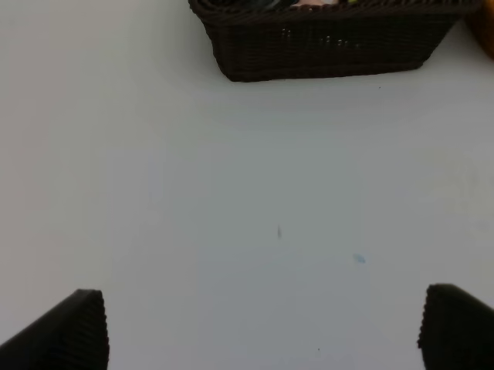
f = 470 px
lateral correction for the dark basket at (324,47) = right
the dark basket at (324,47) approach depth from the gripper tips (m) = 0.401
